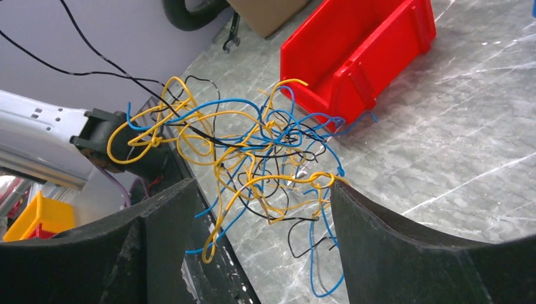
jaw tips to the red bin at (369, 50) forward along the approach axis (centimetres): 17.1
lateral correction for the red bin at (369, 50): right
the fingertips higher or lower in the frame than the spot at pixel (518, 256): higher
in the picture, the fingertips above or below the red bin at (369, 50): below
